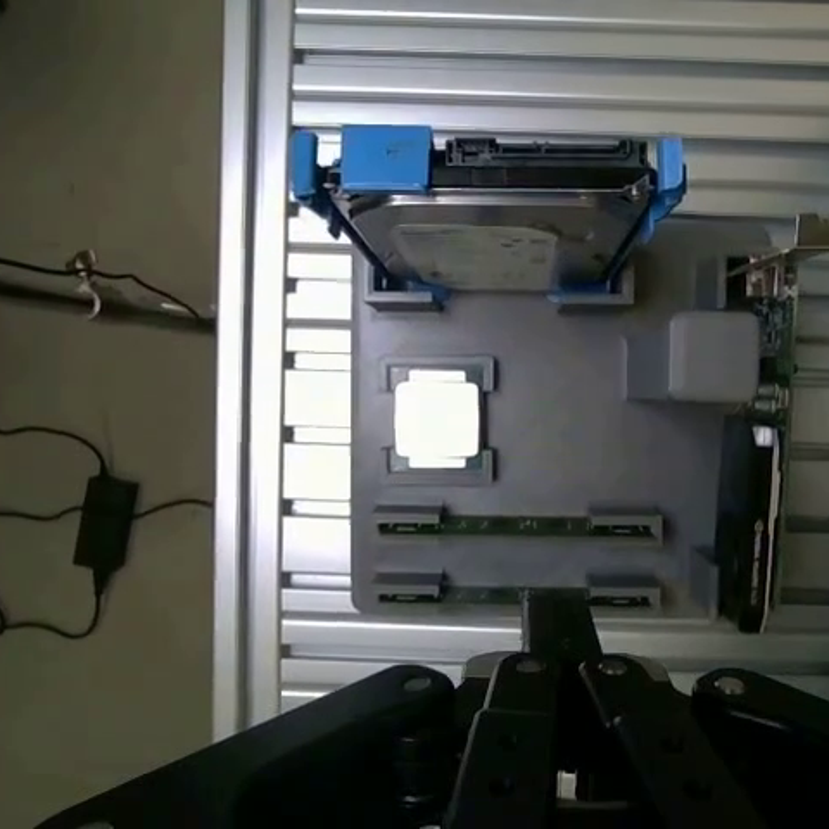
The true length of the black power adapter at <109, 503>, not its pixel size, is 215 mm.
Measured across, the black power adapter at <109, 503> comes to 93 mm.
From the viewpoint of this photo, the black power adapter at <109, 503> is 1201 mm away.
